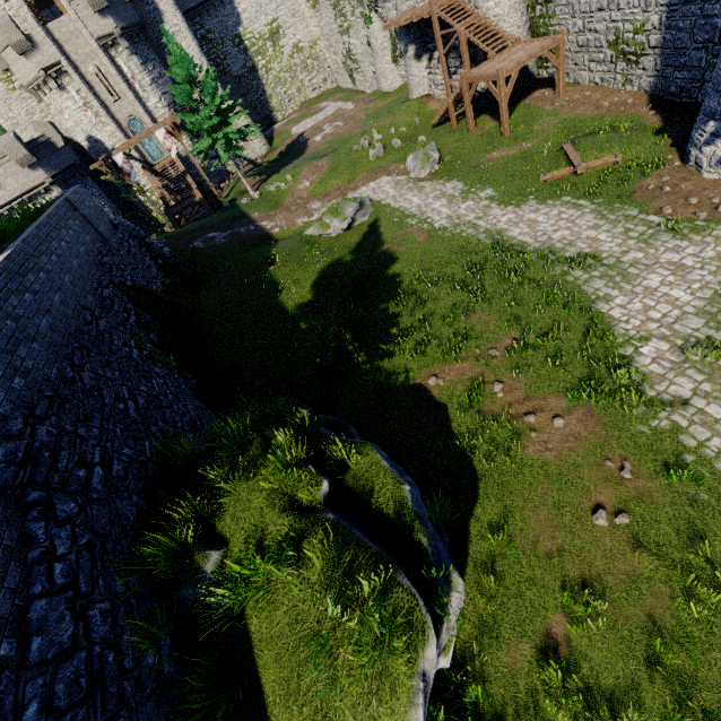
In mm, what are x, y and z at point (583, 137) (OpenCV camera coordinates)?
(10556, -10555, 17087)

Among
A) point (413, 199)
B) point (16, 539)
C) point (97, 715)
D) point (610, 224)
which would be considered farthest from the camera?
point (413, 199)

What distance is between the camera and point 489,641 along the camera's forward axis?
676 centimetres

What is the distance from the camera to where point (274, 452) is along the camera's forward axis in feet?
23.6

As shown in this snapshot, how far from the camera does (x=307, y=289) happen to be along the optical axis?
16.6 m

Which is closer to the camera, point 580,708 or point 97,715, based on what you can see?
point 97,715

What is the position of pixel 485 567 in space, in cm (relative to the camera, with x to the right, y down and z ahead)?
(264, 437, 763)

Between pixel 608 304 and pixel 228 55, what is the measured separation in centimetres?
5356

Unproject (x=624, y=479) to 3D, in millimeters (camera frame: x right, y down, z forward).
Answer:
(5626, 2539, 7706)

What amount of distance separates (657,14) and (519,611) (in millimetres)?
23145

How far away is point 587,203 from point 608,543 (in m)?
12.8

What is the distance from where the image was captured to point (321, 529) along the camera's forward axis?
574cm

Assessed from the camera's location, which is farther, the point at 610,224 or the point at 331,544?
the point at 610,224

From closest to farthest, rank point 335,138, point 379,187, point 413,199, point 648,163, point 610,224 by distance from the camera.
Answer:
point 610,224
point 648,163
point 413,199
point 379,187
point 335,138

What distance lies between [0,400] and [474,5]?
99.2ft

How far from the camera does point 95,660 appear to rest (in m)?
4.81

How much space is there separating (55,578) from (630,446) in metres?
10.8

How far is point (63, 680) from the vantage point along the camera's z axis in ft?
14.7

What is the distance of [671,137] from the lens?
48.5 feet

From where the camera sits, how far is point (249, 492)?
21.4 feet

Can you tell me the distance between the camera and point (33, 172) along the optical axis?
30.3m

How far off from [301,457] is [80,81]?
42.8 m

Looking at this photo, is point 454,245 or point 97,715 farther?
point 454,245
